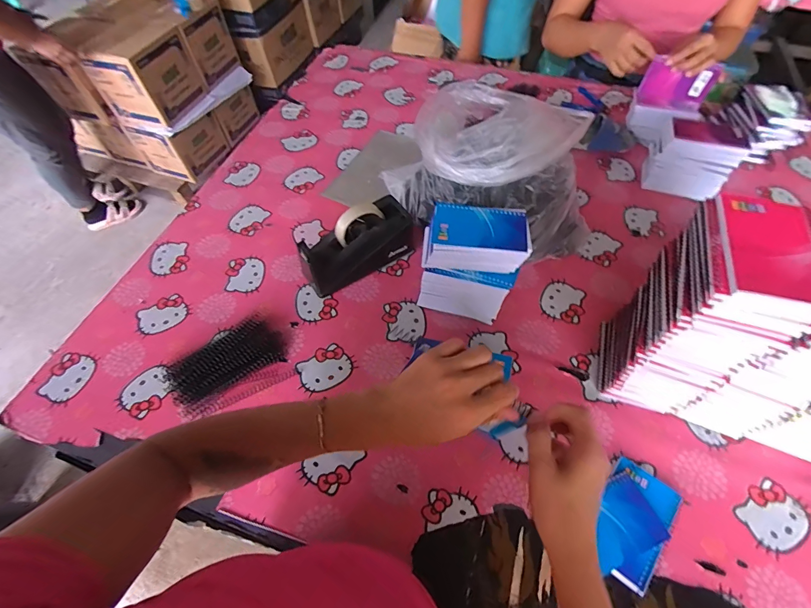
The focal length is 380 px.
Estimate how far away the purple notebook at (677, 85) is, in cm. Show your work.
Edge pixels: (635, 101), (721, 67)
Real size ~ 20.6 cm
Size in pixels = sqrt((721 - 635)**2 + (101 - 67)**2) = 92 px
Depth = focal length * real size / size in pixels = 380 * 20.6 / 92 = 85.1 cm
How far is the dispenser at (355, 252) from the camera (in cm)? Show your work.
Edge pixels: (304, 275), (409, 214)
Real size ~ 21.5 cm
Size in pixels = sqrt((409 - 304)**2 + (275 - 214)**2) = 121 px
Depth = focal length * real size / size in pixels = 380 * 21.5 / 121 = 67.5 cm
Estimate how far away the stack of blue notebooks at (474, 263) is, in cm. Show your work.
Edge pixels: (475, 206), (476, 320)
Real size ~ 18.2 cm
Size in pixels = sqrt((476 - 475)**2 + (320 - 206)**2) = 114 px
Depth = focal length * real size / size in pixels = 380 * 18.2 / 114 = 60.7 cm
